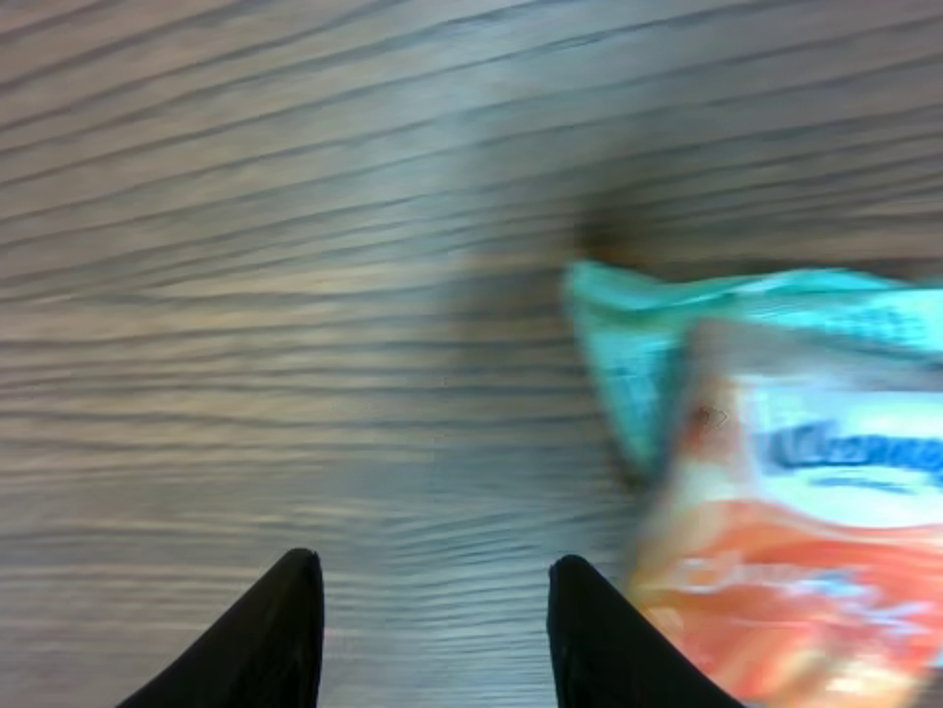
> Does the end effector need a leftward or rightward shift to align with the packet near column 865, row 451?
That's right.
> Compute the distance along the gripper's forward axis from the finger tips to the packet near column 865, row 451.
3.3cm more.
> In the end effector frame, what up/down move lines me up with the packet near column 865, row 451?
Just 0.2cm up.
